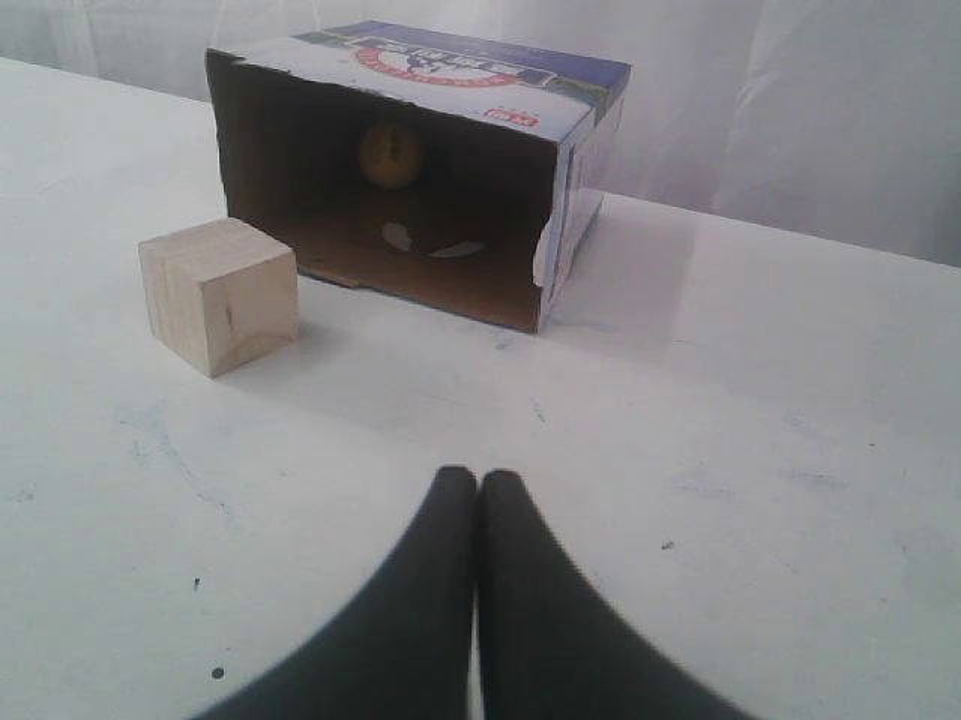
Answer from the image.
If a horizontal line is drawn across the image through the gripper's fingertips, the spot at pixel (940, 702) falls below it.
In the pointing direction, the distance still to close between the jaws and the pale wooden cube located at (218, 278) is 27.6 centimetres.
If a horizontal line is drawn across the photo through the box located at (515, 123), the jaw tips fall below it.
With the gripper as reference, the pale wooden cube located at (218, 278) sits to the left.
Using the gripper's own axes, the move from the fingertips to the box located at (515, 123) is 2.6 centimetres to the right, 3.3 centimetres up and 34.8 centimetres forward.
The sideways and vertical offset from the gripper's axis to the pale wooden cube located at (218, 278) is 13.3 centimetres to the left and 4.0 centimetres down.
